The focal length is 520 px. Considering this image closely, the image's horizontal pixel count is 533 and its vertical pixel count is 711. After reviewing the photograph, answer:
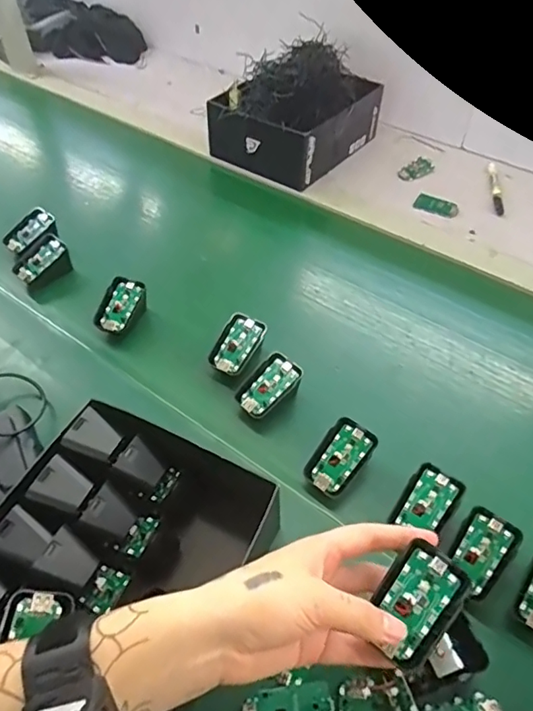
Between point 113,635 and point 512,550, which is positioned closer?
point 113,635

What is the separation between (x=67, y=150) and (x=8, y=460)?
1.010 m

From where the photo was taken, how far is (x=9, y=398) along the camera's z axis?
1.819ft

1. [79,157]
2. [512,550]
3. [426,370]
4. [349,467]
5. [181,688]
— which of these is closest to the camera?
[181,688]

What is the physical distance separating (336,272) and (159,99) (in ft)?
2.139

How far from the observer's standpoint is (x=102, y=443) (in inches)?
17.04

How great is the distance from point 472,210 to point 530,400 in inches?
13.49

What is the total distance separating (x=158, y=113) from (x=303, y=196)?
0.488 metres

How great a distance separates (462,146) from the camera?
906mm

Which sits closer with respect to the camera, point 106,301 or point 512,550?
point 512,550

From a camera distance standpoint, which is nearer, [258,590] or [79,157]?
[258,590]

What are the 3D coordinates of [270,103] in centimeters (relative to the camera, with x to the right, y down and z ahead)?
(0.6, -36.5, 75.9)

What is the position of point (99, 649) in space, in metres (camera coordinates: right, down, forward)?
(-0.088, 0.155, 0.277)

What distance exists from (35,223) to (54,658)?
57.8 centimetres

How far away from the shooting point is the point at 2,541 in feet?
1.273

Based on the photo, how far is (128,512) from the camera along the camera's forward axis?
425 millimetres

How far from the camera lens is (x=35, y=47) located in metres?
1.172

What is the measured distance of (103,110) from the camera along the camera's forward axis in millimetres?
1199

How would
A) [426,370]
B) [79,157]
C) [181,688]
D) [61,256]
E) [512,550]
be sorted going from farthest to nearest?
1. [79,157]
2. [61,256]
3. [426,370]
4. [512,550]
5. [181,688]

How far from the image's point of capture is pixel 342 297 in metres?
0.667

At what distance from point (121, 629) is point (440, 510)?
28.3 cm

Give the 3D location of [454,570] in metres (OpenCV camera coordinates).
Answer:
(0.117, 0.134, 0.328)

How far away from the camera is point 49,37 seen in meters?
1.182
